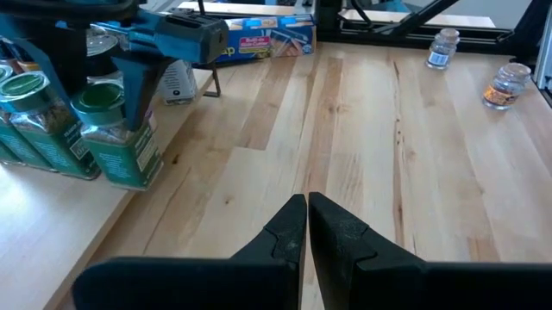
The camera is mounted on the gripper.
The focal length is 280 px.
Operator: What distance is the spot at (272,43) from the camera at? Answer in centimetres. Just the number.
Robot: 52.8
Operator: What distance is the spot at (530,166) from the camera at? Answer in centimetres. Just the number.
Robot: 34.7
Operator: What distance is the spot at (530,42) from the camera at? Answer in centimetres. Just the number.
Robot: 49.6
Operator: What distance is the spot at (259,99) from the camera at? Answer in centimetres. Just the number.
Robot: 45.9
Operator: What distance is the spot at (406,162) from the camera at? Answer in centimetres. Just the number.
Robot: 36.0
